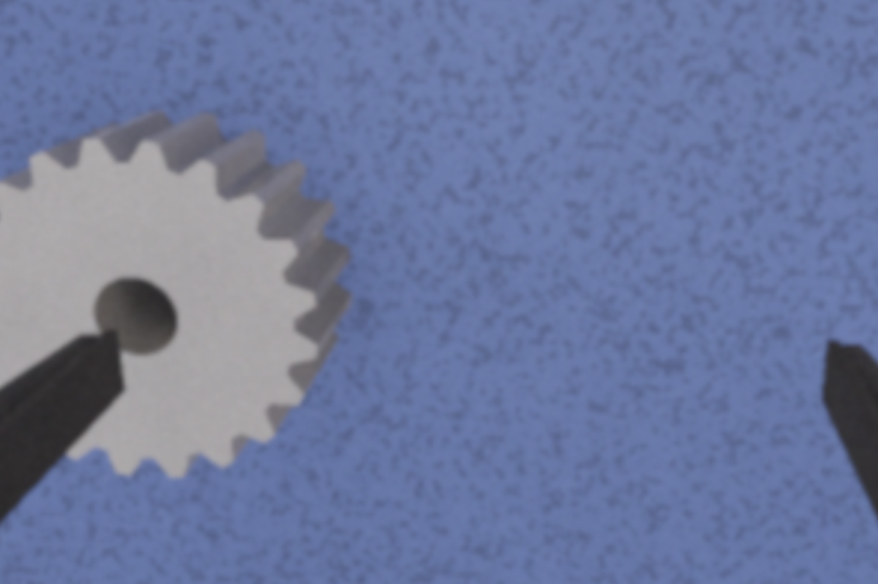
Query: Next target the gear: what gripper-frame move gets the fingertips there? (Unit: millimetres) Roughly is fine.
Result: left by 46 millimeters, then up by 13 millimeters, then forward by 14 millimeters
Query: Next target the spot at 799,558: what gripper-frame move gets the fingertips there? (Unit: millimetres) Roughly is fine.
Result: right by 59 millimeters, then down by 59 millimeters, then forward by 33 millimeters
